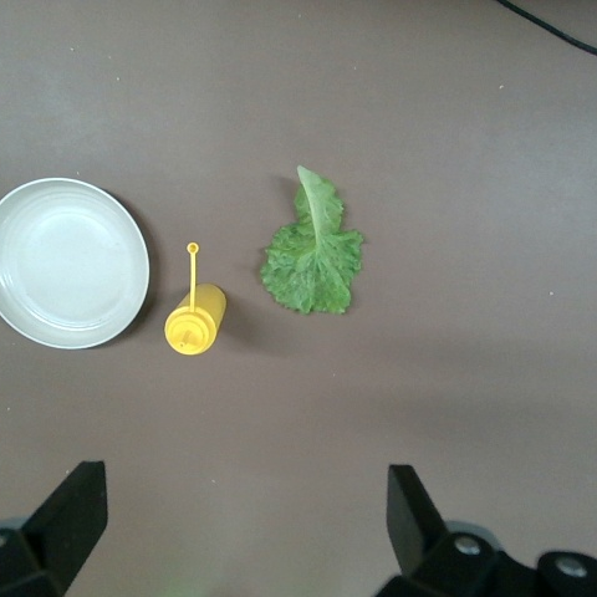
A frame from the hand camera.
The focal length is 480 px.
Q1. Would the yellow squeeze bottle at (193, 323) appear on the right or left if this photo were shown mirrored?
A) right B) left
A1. A

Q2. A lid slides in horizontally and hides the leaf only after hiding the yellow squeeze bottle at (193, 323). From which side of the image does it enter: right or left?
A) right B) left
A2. B

